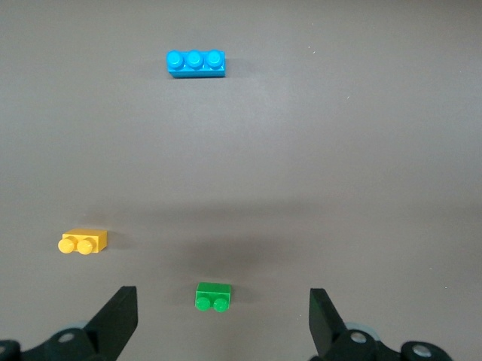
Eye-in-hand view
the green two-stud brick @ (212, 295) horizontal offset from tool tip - left: 4.7 cm
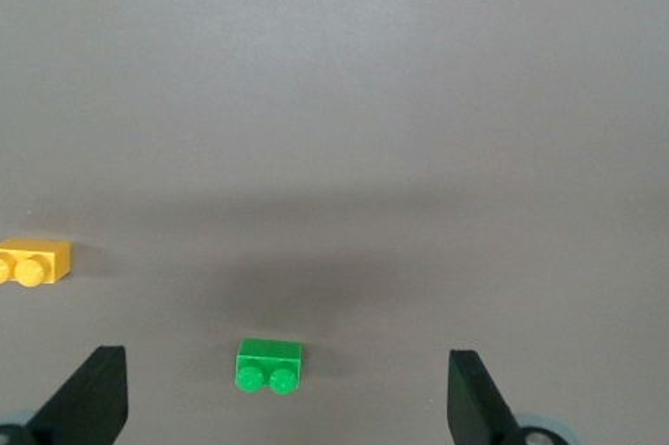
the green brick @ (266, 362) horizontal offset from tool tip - left: 4.7 cm
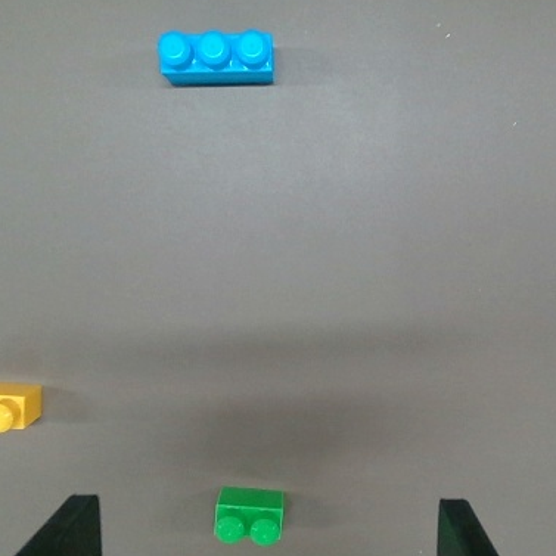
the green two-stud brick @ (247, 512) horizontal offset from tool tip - left: 4.7 cm
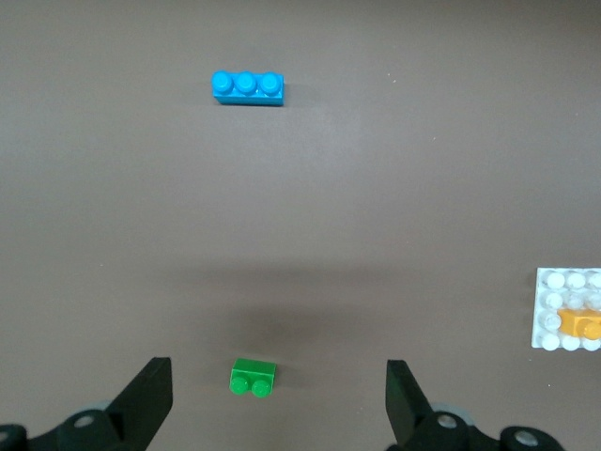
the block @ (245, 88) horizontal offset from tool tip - left: 6.6 cm
